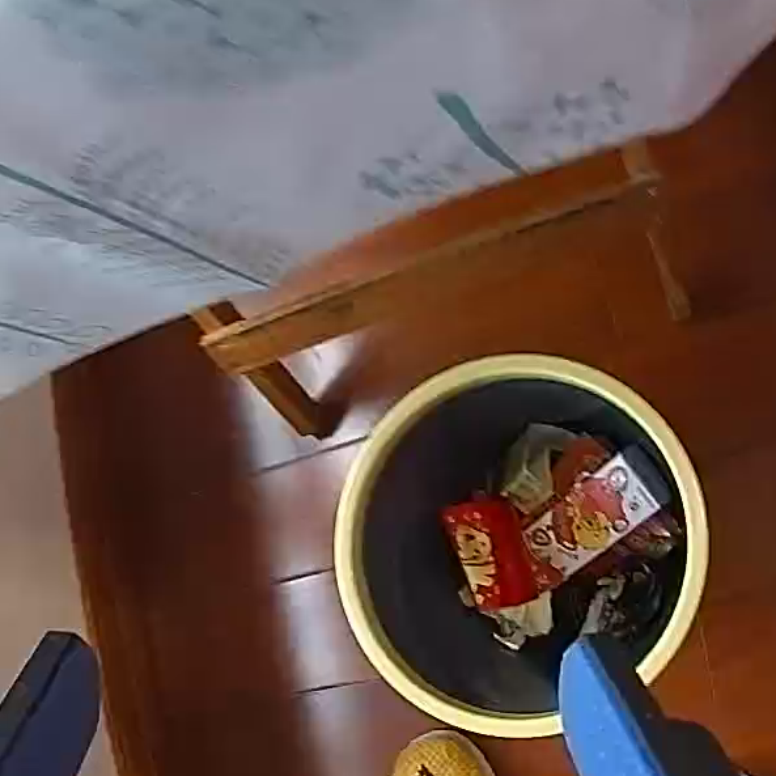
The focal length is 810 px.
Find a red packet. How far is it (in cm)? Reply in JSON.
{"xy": [487, 542], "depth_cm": 63.8}
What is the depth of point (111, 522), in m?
1.006
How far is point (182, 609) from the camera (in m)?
0.944
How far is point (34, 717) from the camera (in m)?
0.089
